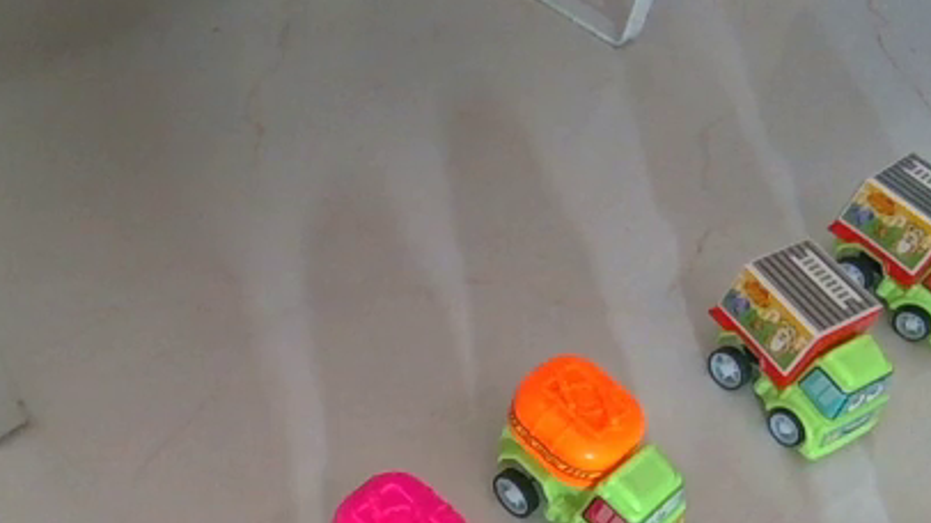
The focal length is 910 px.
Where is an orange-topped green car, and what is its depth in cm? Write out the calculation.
Position in the image: (576, 462)
Endpoints: (545, 514), (644, 412)
Span in the image = √((644 - 545)² + (514 - 412)²) = 142 px
Actual span ≈ 3.5 cm
Distance = focal length × actual span / span in the image = 910 × 3.5 / 142 = 22.4 cm
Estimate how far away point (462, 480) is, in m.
0.238
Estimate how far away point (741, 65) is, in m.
0.366
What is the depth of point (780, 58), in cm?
37.2
